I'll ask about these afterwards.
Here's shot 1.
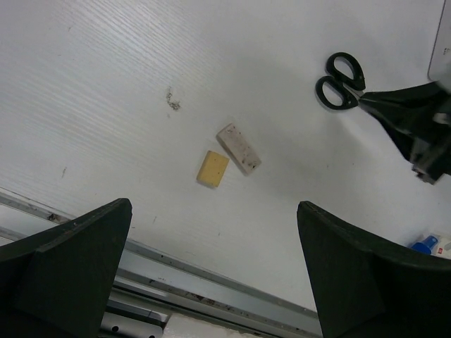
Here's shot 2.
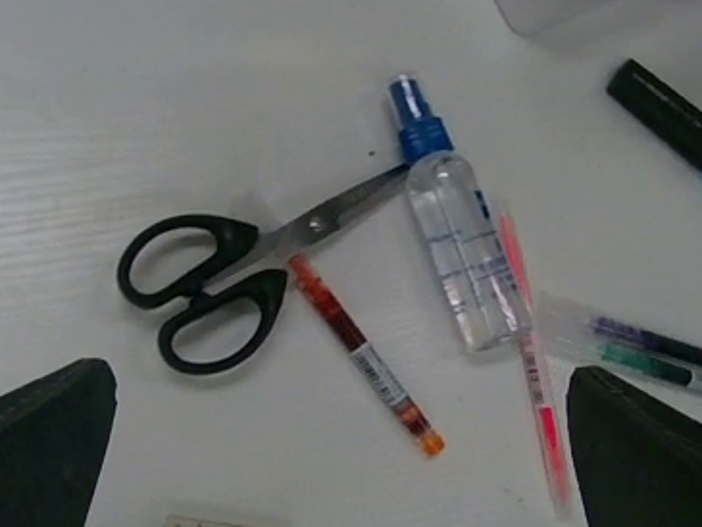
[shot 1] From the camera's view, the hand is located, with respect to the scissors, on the left.
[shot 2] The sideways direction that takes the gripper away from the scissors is right.
